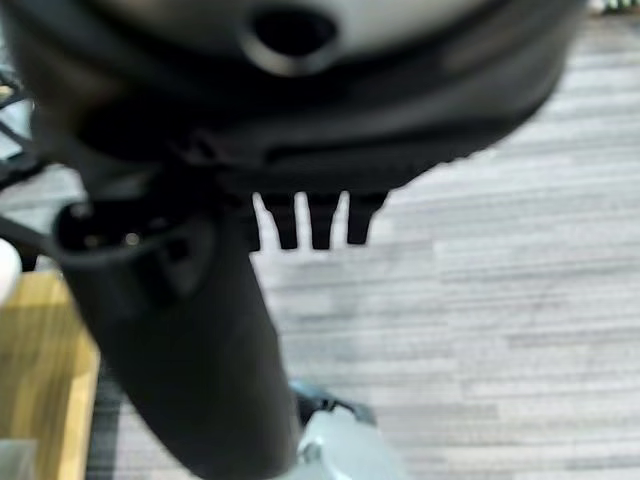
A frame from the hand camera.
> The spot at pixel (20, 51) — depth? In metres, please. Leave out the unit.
0.040
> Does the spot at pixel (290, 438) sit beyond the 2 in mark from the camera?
yes
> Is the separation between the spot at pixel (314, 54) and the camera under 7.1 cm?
yes
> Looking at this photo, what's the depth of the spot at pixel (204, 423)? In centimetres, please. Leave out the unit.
6.5
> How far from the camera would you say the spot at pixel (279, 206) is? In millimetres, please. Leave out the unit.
103
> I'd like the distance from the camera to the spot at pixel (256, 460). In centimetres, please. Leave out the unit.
7.6
